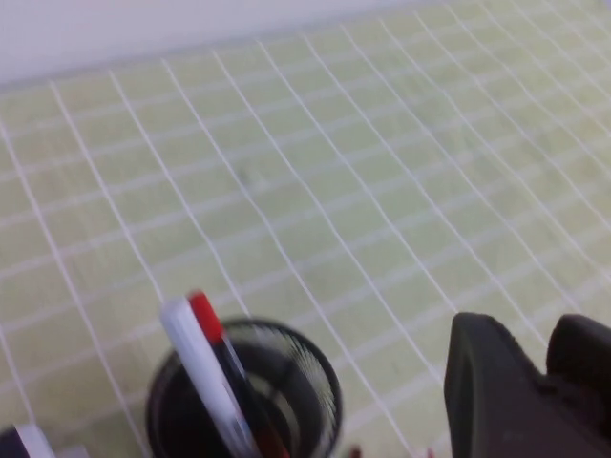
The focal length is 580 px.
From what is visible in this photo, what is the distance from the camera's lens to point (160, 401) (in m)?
0.260

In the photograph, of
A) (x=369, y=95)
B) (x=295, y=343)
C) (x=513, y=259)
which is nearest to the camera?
(x=295, y=343)

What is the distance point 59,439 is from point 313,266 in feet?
0.654

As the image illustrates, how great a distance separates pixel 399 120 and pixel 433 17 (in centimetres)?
17.1

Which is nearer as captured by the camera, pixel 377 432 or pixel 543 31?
pixel 377 432

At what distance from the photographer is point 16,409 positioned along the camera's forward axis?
33.8 cm

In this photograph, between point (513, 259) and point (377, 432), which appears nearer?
point (377, 432)

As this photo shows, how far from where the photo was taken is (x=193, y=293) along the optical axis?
400 millimetres

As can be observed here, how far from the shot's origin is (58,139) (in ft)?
1.484

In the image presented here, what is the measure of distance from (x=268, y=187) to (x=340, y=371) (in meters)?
0.159

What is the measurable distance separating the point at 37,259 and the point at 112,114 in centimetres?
14.5

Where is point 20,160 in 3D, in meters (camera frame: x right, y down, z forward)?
(-0.208, -0.057, 0.435)

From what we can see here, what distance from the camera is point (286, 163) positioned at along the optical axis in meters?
0.480

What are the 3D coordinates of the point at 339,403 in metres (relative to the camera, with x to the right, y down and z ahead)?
(0.019, 0.079, 0.276)

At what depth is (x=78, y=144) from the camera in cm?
45.3

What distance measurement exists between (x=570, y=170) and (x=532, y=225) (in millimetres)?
87

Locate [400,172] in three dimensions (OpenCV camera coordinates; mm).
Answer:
(87, -56, 499)

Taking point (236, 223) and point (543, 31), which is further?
point (543, 31)

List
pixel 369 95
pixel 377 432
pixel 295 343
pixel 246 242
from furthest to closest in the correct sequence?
pixel 369 95, pixel 246 242, pixel 377 432, pixel 295 343

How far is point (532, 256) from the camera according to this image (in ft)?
1.555

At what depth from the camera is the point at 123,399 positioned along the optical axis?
1.159 ft

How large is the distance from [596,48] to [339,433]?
0.581 metres

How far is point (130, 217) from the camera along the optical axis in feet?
1.393
